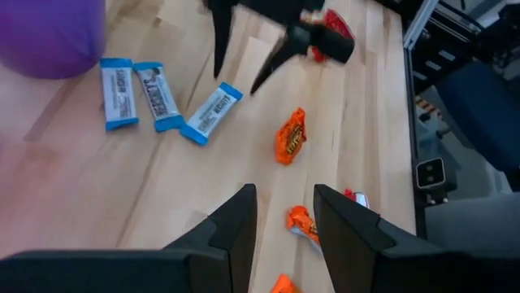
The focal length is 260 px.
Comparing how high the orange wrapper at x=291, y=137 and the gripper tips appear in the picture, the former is higher.
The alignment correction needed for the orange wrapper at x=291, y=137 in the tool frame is 2.6 centimetres to the right and 4.6 centimetres down.
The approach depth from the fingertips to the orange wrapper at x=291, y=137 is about 22.5 centimetres.
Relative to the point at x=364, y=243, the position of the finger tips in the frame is higher.
